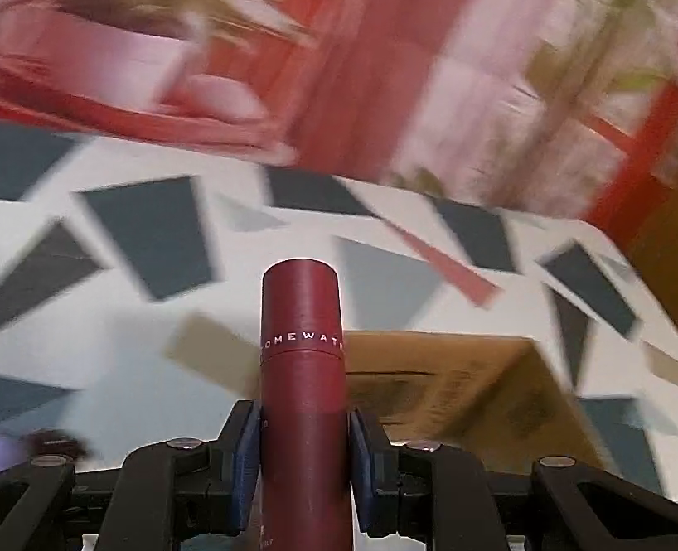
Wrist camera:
Q: Find a dark red tube. Give the pixel, then the depth in millimetres.
A: x=302, y=374, 138 mm
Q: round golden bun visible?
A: nope
Q: For the cardboard box at x=478, y=390 and pixel x=50, y=222, whose distance to the camera is larger?
A: pixel x=50, y=222
